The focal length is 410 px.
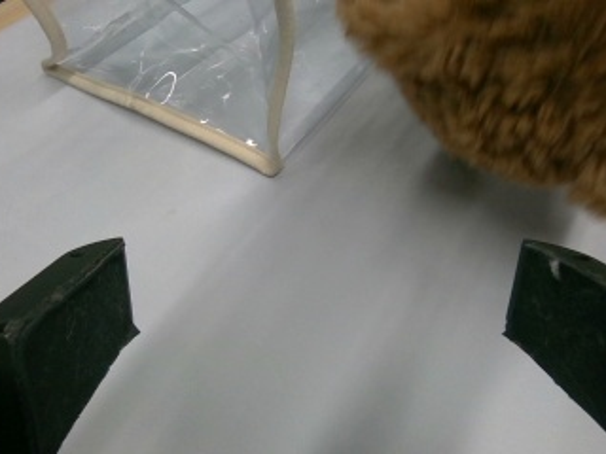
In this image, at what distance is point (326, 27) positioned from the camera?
321 mm

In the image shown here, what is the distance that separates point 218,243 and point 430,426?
0.411ft

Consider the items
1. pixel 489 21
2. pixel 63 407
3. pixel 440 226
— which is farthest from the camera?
pixel 440 226

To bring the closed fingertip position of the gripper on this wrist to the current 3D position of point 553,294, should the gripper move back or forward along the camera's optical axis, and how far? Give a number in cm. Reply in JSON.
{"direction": "back", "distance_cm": 3.5}

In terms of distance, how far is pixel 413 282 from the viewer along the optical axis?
19.7 centimetres

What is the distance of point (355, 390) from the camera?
0.169 m

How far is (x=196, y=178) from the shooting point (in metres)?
0.234

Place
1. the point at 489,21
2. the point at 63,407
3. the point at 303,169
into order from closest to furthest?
the point at 63,407
the point at 489,21
the point at 303,169

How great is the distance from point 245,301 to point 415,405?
0.277 feet

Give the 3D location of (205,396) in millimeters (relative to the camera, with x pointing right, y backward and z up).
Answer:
(-40, -167, -70)

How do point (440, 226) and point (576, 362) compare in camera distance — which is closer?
point (576, 362)

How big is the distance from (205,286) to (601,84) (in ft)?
0.554

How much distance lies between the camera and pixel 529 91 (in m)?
0.135

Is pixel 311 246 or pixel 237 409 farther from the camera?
pixel 311 246

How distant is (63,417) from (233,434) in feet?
0.348

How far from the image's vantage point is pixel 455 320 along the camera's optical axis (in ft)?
0.610

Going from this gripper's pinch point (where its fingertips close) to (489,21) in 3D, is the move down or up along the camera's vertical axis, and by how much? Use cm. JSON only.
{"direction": "up", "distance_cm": 7.2}

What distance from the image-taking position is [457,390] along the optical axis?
0.554ft

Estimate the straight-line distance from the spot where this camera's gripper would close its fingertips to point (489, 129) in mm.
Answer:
81

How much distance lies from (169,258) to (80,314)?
0.444ft

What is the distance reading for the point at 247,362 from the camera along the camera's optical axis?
0.175 metres

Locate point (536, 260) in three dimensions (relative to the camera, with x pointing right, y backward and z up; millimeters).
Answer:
(46, -83, -7)

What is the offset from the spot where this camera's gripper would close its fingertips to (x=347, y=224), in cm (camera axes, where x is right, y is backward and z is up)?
(1.9, -10.2, 0.9)

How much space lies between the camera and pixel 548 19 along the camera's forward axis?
124mm

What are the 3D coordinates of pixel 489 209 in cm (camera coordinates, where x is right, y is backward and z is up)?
(9.8, -22.1, 1.0)
